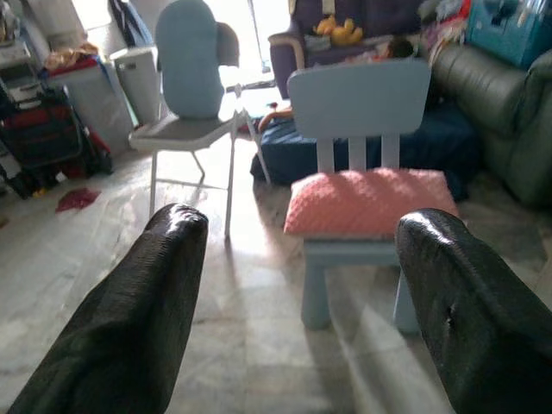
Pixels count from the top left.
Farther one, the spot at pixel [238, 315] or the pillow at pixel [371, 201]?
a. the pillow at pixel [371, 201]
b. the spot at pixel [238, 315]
b
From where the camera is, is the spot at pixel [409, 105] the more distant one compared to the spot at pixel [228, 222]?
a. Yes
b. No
b
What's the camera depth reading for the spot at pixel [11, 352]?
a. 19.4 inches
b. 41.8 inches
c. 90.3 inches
b
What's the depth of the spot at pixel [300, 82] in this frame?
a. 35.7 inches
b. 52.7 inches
a
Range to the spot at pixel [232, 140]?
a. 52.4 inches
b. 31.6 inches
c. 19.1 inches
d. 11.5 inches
a
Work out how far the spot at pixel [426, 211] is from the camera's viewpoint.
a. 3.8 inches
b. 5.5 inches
a
